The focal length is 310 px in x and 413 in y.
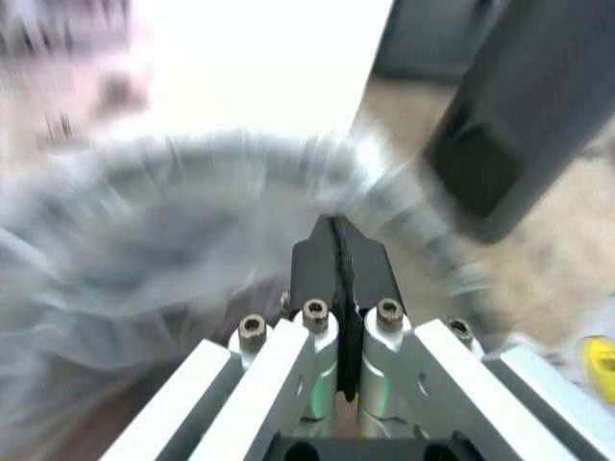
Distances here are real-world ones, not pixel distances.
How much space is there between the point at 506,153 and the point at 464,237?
0.471 feet

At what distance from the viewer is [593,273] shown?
659 mm

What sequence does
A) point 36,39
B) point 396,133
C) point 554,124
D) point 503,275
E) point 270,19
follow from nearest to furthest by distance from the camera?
point 36,39
point 270,19
point 554,124
point 503,275
point 396,133

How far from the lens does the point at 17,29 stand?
0.661 feet

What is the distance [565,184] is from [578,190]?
3.2cm

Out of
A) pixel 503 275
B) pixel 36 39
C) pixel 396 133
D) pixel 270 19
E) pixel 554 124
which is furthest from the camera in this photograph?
pixel 396 133

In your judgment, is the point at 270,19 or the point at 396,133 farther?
the point at 396,133

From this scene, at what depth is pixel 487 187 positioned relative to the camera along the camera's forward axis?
1.903 ft

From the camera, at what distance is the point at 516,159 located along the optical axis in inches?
21.18

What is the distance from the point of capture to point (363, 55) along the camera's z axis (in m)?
0.514

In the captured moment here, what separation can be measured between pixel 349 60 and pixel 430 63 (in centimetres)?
43.5

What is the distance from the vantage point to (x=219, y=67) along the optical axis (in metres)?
0.356

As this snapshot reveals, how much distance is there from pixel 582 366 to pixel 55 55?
65.3 centimetres

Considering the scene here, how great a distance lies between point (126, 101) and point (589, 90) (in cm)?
59.7

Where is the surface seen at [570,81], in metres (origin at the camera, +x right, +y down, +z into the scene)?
(0.383, -0.165, 0.457)

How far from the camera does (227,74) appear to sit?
1.209 feet

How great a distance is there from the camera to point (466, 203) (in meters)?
0.615

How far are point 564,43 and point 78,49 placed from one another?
58.5cm

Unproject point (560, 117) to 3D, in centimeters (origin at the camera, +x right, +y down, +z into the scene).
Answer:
(39.0, -13.2, 48.2)

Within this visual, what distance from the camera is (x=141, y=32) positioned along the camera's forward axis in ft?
0.774

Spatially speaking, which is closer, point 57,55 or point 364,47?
point 57,55

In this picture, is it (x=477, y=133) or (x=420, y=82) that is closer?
(x=477, y=133)

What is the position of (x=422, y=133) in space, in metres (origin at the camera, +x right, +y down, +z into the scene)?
(0.281, -0.179, 0.768)
